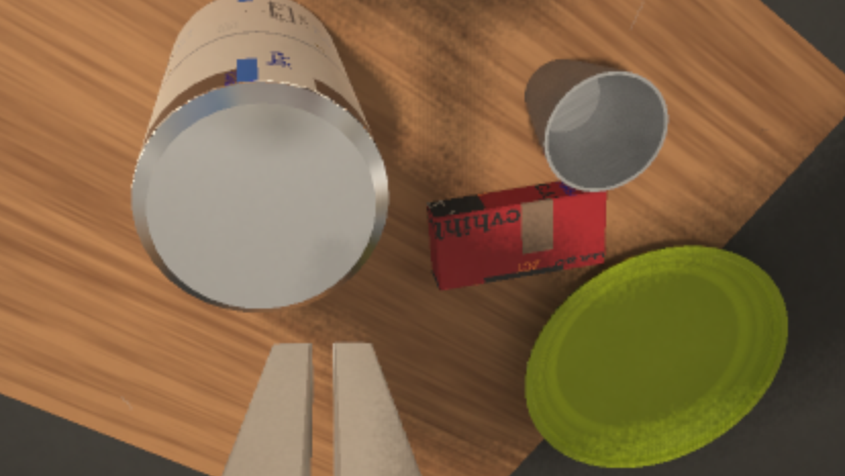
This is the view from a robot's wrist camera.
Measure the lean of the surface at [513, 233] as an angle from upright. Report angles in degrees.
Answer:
90°
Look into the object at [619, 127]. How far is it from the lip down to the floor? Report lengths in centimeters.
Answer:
4.0cm
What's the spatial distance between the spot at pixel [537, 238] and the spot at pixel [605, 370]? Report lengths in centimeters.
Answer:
10.0cm
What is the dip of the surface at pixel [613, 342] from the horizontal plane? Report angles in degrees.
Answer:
0°
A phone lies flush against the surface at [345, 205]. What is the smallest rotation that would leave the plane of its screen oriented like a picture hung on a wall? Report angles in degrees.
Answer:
90°
